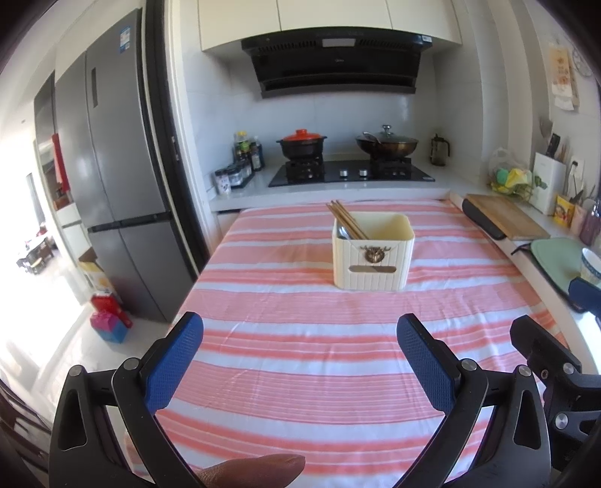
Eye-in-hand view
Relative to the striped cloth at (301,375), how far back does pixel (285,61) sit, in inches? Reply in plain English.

The gap is 22.2 inches.

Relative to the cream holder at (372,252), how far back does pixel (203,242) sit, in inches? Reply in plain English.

The gap is 21.2 inches.

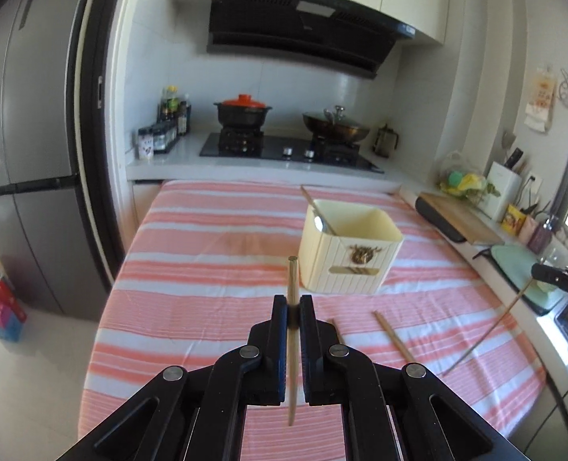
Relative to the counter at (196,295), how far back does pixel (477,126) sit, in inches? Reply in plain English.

The gap is 18.2 inches.

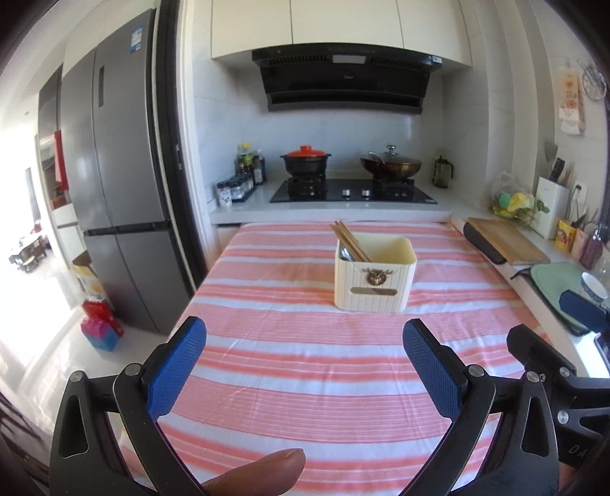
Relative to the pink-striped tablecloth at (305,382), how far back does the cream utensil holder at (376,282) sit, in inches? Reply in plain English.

The gap is 3.7 inches.

